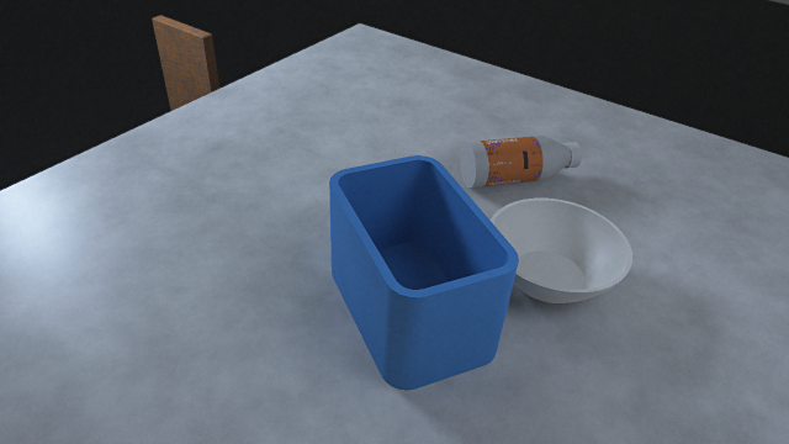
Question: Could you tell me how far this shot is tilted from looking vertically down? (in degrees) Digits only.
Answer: 51

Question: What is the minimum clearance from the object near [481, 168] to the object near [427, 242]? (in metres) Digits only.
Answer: 0.105

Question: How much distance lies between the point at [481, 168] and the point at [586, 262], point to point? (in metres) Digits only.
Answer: 0.153

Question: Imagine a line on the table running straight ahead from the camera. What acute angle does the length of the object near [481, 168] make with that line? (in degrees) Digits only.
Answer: 74

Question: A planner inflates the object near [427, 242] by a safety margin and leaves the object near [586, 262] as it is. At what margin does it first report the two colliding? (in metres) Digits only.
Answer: 0.025

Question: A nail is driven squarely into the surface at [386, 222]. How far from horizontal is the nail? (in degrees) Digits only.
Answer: 0

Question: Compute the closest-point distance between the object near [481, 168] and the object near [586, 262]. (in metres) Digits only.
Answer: 0.073

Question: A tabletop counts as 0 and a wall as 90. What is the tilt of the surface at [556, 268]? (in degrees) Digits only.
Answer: 0

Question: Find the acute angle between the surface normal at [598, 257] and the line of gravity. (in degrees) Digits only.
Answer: 53

